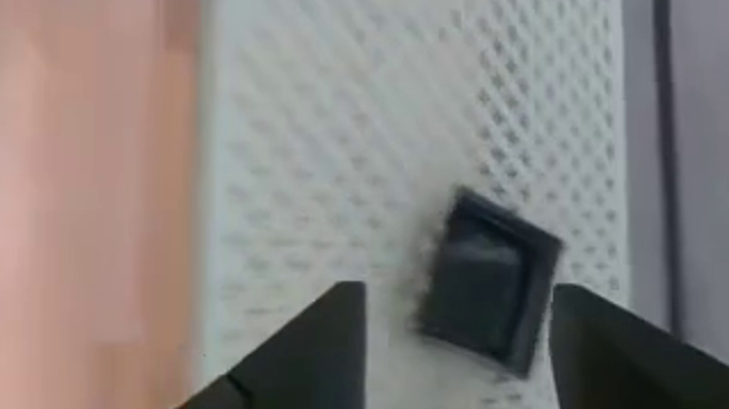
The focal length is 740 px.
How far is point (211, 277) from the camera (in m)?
0.249
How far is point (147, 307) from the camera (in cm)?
36.8
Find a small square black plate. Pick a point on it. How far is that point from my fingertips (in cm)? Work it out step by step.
Where the fingertips would meet: at (462, 318), depth ~ 10.9 cm
Small square black plate: at (483, 311), depth ~ 30.7 cm
Ahead = object depth - fingertip depth = 30.7 - 10.9 = 19.8 cm
Right of the fingertips ~ 2.8 cm
Down from the fingertips ~ 3.1 cm
Straight-line distance = sqrt(ahead**2 + right**2 + down**2) = sqrt(19.8**2 + 2.8**2 + 3.1**2) = 20.2 cm
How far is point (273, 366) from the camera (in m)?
0.076
